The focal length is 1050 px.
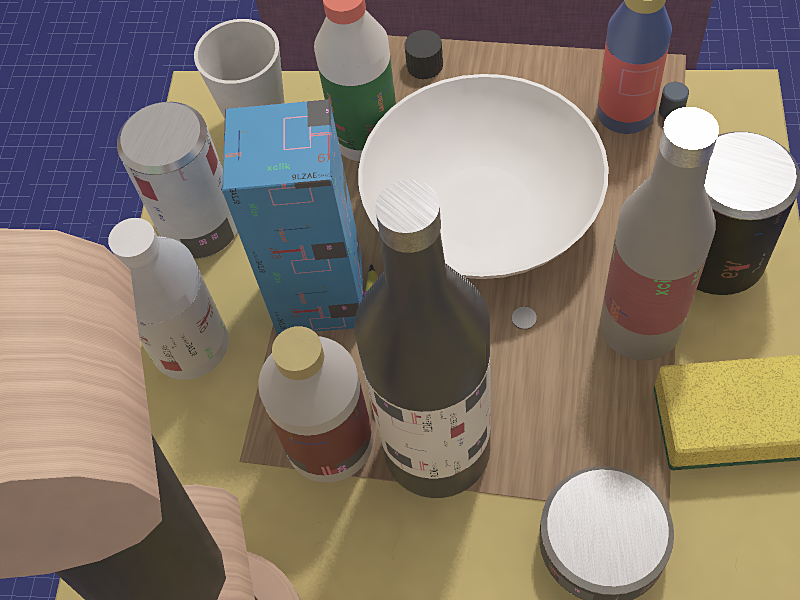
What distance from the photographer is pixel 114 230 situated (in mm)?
681

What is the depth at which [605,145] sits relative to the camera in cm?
86.9

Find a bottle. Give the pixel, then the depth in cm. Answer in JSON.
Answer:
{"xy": [425, 351], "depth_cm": 55.5}

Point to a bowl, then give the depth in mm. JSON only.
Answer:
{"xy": [492, 169], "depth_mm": 861}

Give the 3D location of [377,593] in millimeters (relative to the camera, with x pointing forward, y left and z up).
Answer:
(702, 15, -196)

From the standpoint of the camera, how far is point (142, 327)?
723 mm

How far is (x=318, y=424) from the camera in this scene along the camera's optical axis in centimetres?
65.4

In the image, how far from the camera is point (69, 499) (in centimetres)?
32.7

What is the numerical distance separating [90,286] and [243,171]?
29.6cm

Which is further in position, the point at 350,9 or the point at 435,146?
the point at 435,146

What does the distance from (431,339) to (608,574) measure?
22.0 centimetres

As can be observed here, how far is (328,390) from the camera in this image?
2.125ft

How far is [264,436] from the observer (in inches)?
30.05

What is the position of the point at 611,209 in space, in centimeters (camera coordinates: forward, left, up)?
(83.7, -16.8, 7.2)

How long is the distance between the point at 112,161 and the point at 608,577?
4.681 feet

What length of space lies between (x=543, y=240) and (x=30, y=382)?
0.543 meters

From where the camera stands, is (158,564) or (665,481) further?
(665,481)

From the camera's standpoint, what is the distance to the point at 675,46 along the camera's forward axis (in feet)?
4.317

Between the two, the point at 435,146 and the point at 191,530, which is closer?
the point at 191,530
